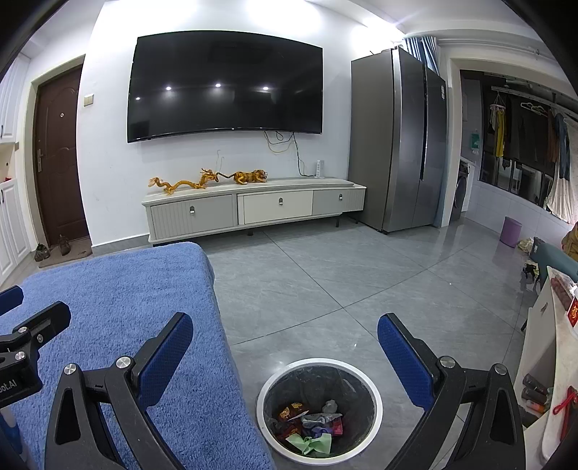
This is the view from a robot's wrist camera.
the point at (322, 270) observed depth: 131.9 cm
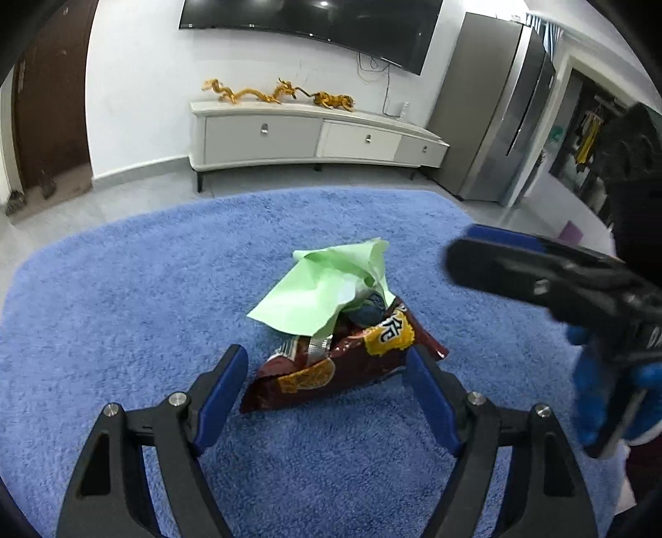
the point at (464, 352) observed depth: 16.5 cm
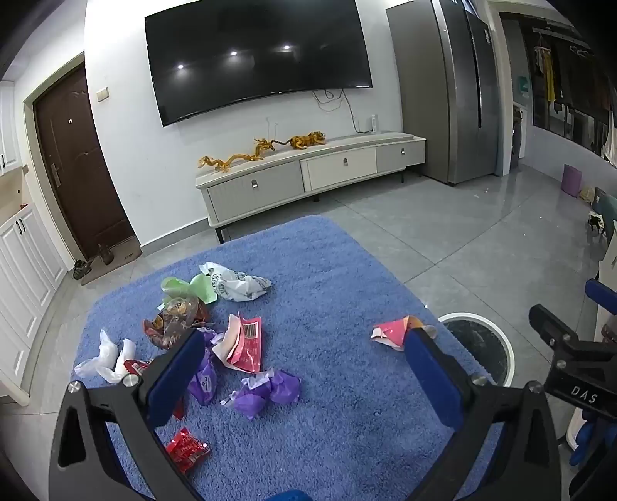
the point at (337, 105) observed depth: 156.0 cm
